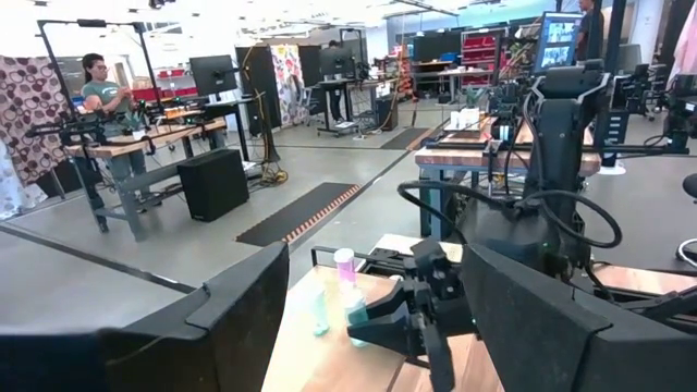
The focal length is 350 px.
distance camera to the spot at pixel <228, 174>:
3276 millimetres.
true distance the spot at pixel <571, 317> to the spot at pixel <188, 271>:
2688 millimetres.
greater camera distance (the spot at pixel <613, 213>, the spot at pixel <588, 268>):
The spot at pixel <613, 213>.
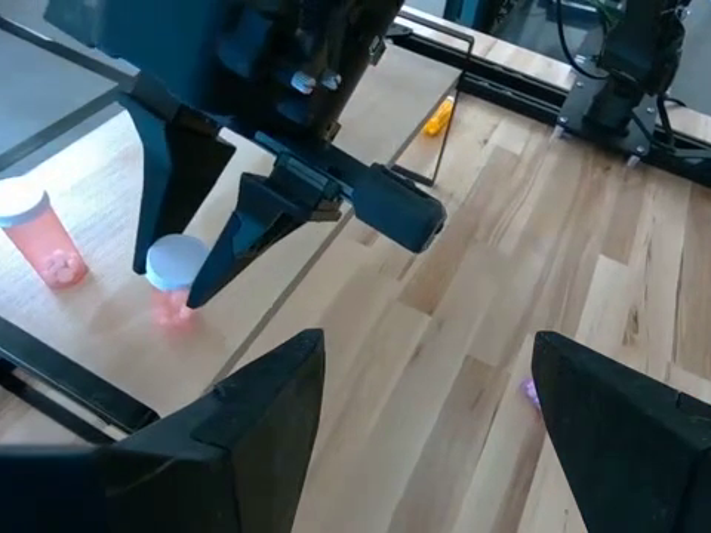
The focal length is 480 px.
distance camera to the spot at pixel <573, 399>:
85 millimetres.
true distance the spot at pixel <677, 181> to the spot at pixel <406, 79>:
424 millimetres.
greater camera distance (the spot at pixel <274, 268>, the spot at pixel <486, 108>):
The spot at pixel <486, 108>.
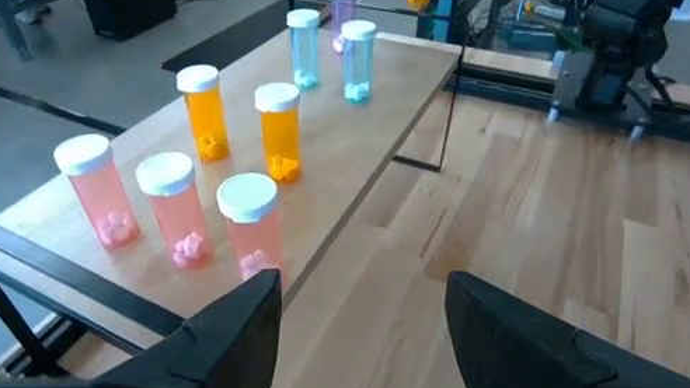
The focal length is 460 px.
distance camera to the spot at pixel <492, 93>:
698 millimetres.
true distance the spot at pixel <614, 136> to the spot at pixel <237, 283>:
580 millimetres.
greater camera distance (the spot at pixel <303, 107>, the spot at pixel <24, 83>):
The spot at pixel <24, 83>.
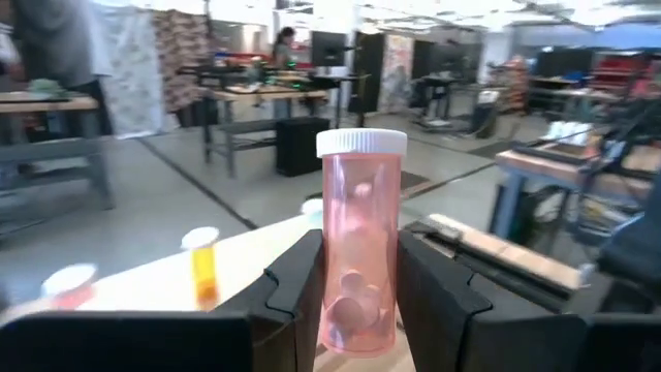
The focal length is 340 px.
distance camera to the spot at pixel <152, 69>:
3882 millimetres.
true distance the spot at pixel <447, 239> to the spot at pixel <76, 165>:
2871 millimetres.
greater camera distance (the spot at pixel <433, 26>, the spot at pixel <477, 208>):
The spot at pixel <433, 26>.
